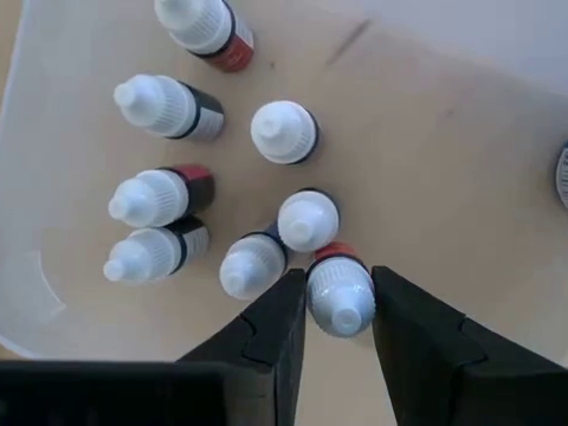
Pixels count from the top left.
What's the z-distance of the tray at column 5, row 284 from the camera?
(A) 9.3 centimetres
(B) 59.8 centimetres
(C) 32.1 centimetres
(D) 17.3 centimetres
D
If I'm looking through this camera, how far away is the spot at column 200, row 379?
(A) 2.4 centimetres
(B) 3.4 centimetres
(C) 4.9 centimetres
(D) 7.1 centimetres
B
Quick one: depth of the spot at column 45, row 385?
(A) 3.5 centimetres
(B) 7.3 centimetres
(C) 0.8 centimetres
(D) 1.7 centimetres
A
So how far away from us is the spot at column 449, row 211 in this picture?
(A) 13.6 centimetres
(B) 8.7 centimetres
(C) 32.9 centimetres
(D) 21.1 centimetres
A
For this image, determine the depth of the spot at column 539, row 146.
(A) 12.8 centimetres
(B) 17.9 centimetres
A
